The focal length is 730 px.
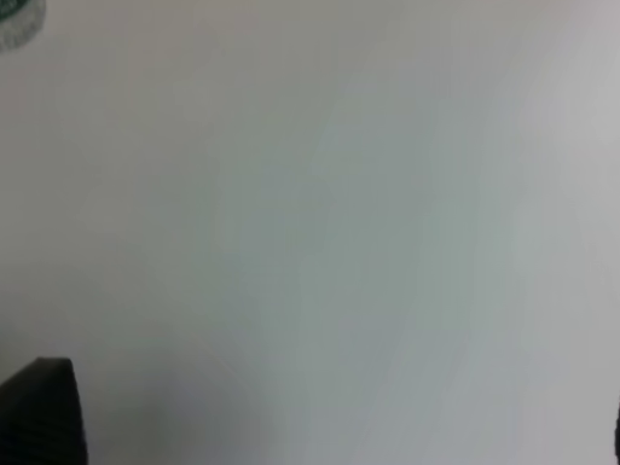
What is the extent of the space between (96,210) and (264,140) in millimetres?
81

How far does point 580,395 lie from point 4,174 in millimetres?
263

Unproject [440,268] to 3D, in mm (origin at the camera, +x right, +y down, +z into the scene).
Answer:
(57, 16, 320)

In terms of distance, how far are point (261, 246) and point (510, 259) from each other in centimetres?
11.0

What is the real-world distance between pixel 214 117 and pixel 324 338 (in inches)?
4.73

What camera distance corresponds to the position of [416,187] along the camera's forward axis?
0.34 m

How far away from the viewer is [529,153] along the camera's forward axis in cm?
34.8

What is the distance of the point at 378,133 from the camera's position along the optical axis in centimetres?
35.0

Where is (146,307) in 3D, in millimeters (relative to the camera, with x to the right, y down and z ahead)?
(-67, 31, 309)

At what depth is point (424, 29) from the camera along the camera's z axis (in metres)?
0.38

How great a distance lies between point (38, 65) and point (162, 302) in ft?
0.45

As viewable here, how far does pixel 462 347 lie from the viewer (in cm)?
30.4

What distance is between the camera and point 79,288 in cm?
31.2

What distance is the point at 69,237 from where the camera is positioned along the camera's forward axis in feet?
1.05

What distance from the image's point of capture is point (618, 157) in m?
0.35

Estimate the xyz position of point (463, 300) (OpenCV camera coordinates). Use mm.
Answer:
(66, 29, 314)

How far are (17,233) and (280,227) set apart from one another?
0.11 m

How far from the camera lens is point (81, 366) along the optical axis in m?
0.30
